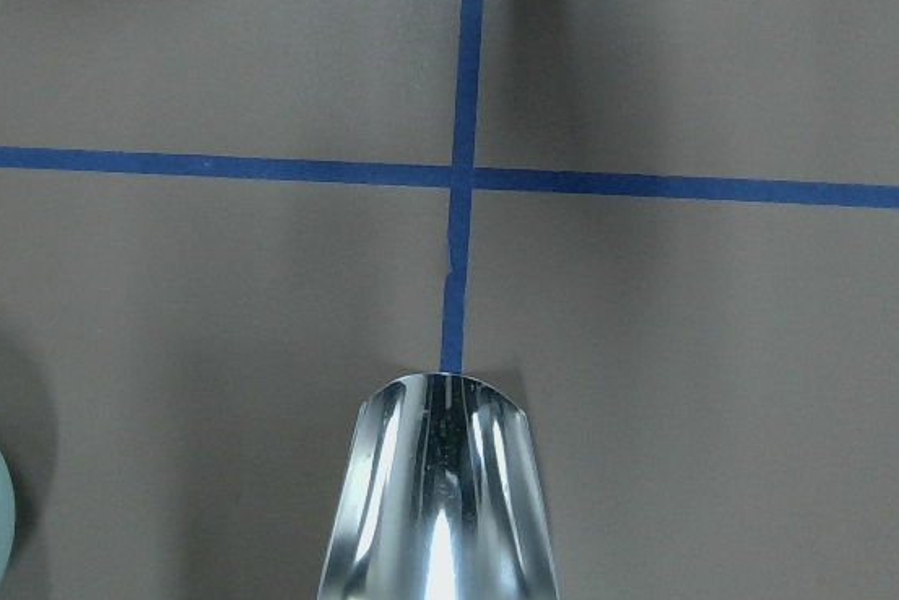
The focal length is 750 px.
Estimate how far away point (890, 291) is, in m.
0.334
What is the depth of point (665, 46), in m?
0.345
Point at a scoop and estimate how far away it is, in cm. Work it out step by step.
Position in the image: (438, 537)
Endpoints: (335, 518), (547, 518)
Size in pixels = 547 - 335 = 212 px
True size ≈ 9.0 cm
Distance = focal length * true size / size in pixels = 750 * 9.0 / 212 = 31.8 cm
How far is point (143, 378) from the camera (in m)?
0.352
